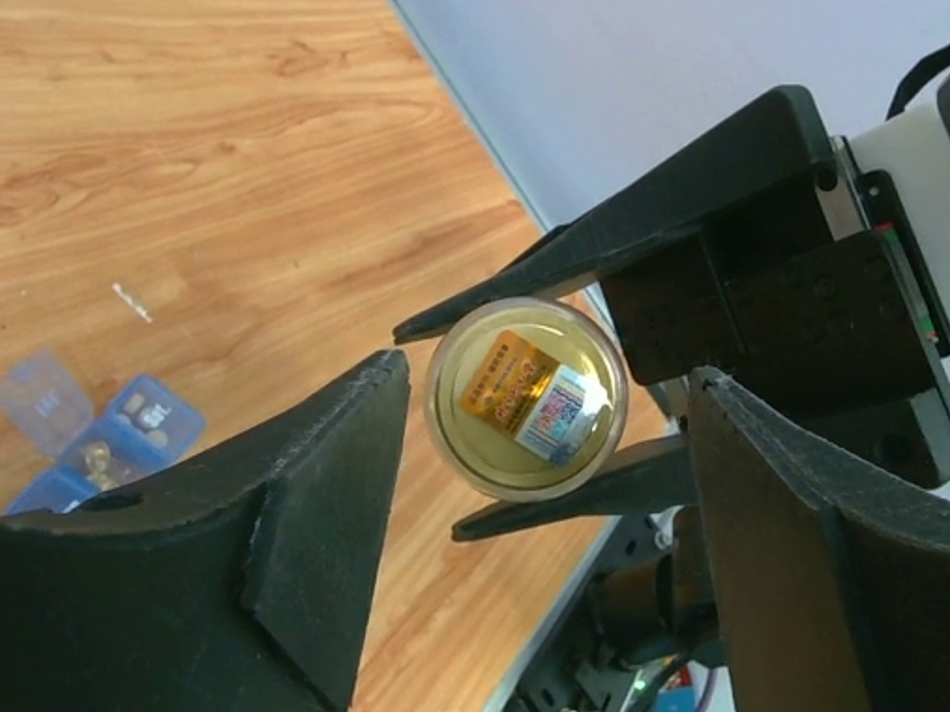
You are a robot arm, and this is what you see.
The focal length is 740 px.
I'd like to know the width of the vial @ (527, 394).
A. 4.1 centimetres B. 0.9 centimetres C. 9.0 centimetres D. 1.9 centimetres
A
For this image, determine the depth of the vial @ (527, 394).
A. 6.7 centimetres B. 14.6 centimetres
B
